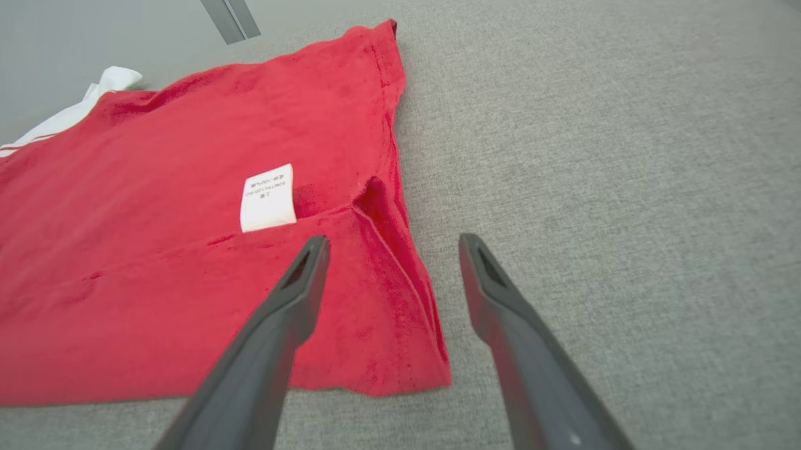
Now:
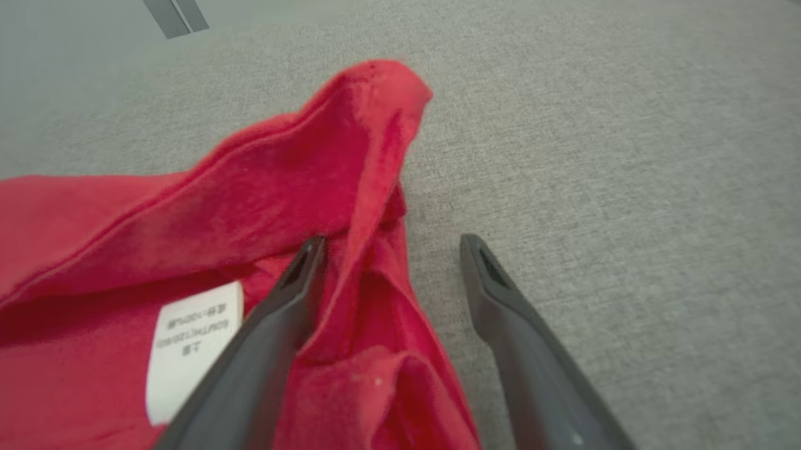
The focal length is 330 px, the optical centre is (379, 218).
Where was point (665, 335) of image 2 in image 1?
[535, 181]
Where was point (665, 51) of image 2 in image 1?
[592, 27]
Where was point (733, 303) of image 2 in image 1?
[583, 166]
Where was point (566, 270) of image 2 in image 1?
[485, 154]
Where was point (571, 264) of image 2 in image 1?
[488, 151]
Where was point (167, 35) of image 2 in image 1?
[226, 42]
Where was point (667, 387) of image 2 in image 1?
[529, 204]
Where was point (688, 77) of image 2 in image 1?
[602, 43]
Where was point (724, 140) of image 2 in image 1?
[611, 80]
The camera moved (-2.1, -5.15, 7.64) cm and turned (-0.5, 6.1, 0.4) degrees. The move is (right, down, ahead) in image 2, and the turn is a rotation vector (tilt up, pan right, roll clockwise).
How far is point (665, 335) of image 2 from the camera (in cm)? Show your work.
Match in image 1: (535, 181)
Lens distortion: too large to triangulate
Depth by eye ≈ 8.7 cm
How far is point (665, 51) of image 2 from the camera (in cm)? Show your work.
Match in image 1: (592, 27)
Lens distortion: too large to triangulate
Depth by eye ≈ 15.8 cm
